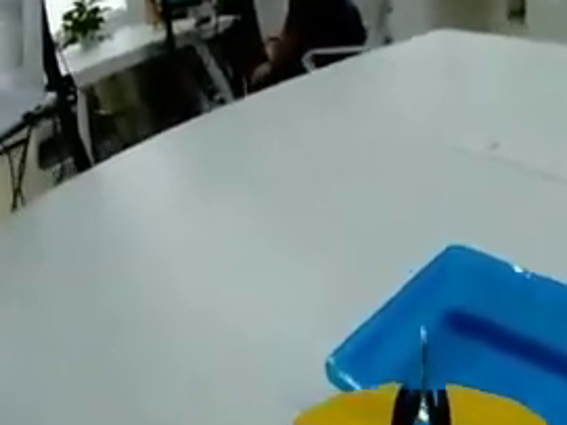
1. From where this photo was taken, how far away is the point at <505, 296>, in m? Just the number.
0.243
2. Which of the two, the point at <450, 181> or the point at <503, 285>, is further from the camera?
point at <450, 181>
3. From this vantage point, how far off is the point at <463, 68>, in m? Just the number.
0.740
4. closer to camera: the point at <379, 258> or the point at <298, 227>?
point at <379, 258>
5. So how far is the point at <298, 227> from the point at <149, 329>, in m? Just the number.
0.168
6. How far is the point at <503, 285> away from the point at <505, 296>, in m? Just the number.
0.007
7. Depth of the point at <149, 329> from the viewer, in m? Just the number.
0.345
